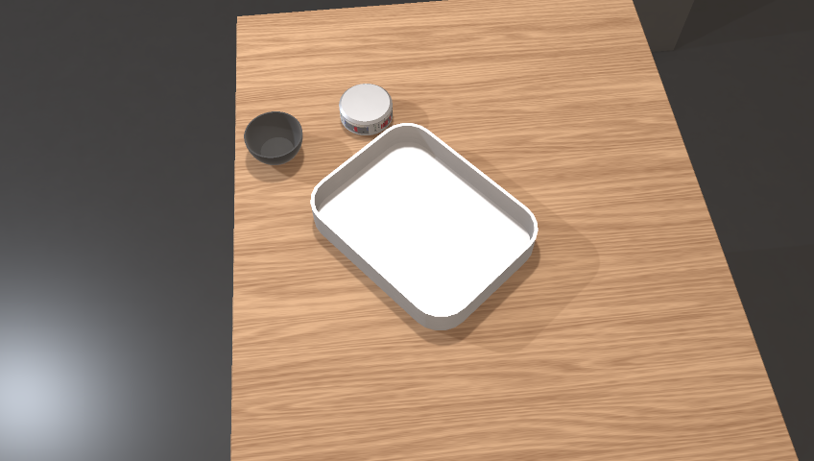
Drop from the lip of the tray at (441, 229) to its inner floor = 41mm
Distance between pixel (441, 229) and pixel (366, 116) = 221mm
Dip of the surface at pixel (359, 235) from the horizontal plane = 0 degrees
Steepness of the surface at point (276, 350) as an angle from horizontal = 0 degrees
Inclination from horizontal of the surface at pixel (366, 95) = 0 degrees
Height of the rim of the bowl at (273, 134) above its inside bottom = 41mm
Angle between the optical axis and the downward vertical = 31 degrees
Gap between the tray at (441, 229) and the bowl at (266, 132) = 72mm
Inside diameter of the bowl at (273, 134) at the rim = 85mm
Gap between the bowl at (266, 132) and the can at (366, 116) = 70mm
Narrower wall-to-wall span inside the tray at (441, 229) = 213mm
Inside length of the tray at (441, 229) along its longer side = 278mm
